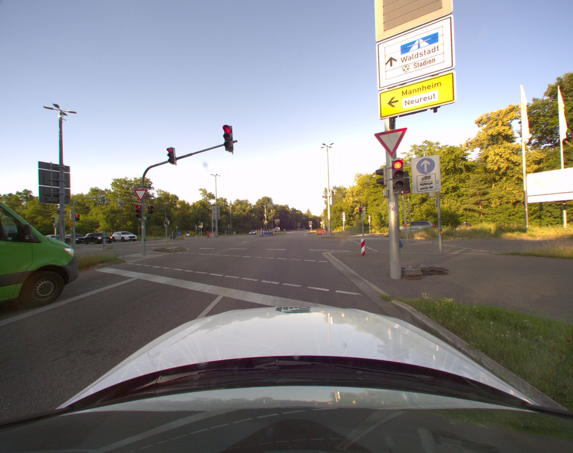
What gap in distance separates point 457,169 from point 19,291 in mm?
57859

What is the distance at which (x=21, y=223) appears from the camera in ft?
13.3

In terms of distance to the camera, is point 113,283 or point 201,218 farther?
point 201,218

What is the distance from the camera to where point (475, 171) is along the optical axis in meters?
42.3

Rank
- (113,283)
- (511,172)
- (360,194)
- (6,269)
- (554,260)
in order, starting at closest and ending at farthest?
1. (6,269)
2. (113,283)
3. (554,260)
4. (511,172)
5. (360,194)

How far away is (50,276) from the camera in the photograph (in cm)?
451

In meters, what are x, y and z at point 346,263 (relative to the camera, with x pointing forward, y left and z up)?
(8.46, -2.22, -1.49)

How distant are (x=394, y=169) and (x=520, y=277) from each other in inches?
157

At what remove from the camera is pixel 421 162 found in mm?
5440

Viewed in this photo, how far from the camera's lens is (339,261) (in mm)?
8860

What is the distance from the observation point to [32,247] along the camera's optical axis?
4.22 m

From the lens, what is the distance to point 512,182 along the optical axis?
106 feet

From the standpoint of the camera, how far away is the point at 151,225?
6308cm

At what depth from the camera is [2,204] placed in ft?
12.6

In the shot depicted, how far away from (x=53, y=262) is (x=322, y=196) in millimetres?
77554

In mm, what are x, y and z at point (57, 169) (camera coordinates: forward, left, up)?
(22626, 24550, 5798)

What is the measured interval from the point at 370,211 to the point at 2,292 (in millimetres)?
50025

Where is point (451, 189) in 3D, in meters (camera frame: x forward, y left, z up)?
(41.22, -31.00, 6.80)

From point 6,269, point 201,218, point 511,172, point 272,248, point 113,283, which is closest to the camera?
point 6,269

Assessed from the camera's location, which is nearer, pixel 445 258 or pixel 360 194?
pixel 445 258

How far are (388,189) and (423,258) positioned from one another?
4.51 metres

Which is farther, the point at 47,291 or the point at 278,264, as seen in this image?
the point at 278,264

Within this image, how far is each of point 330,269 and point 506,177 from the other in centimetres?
4146
